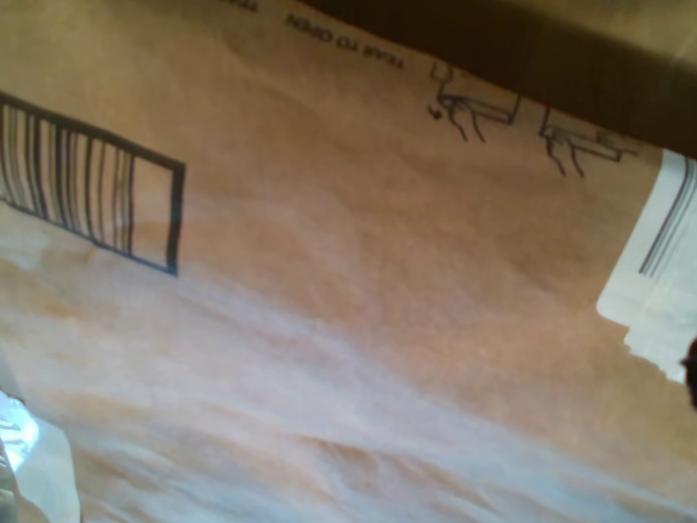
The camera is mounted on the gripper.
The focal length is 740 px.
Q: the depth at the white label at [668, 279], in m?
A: 0.155 m.
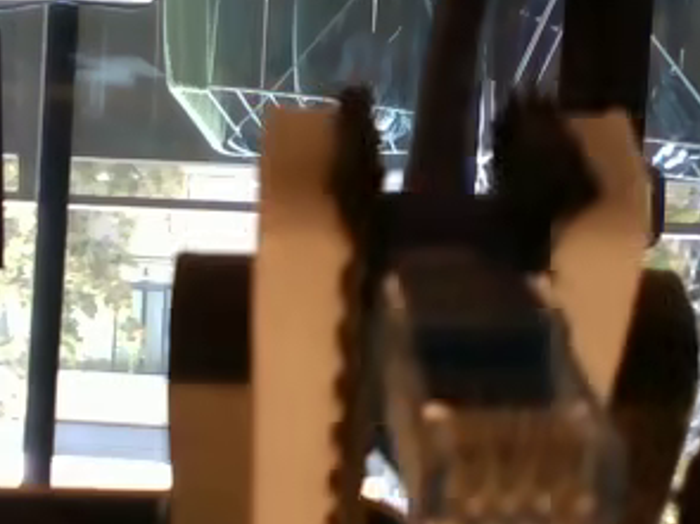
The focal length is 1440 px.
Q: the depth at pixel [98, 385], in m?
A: 2.803 m.
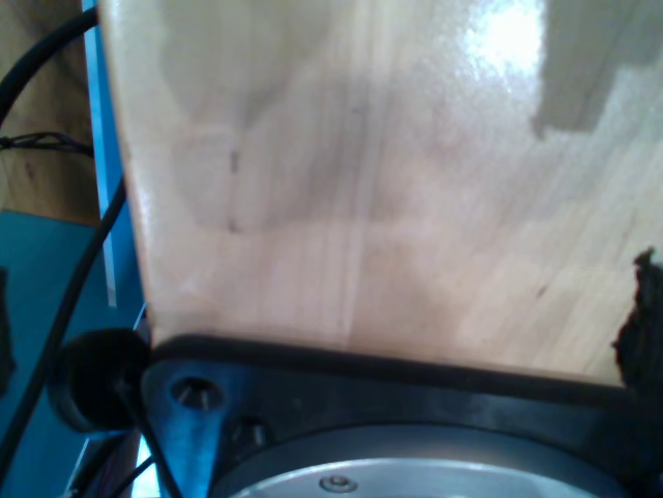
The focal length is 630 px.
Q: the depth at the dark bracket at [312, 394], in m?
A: 0.140 m.
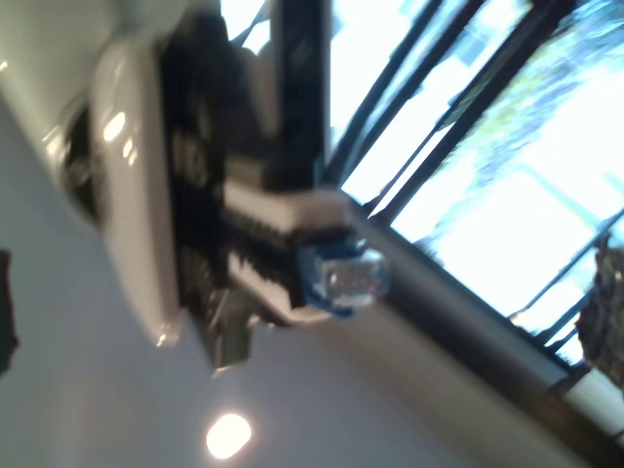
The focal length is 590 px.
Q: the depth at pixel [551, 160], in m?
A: 2.293 m.
